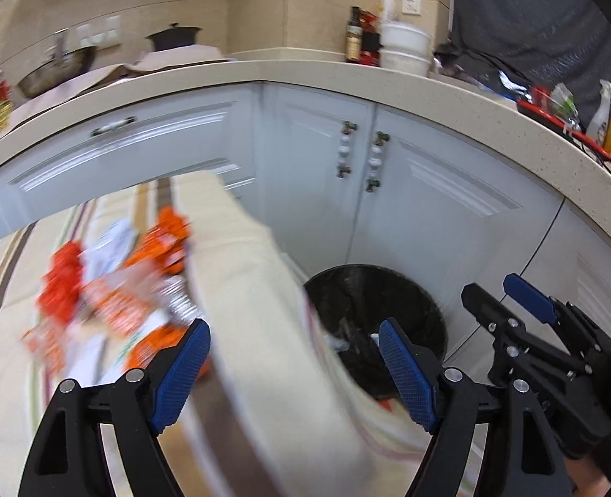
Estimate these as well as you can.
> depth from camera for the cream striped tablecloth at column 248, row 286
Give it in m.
Estimated at 0.217 m.
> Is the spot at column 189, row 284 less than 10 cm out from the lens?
no
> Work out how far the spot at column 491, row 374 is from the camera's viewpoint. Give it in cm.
9.6 cm.
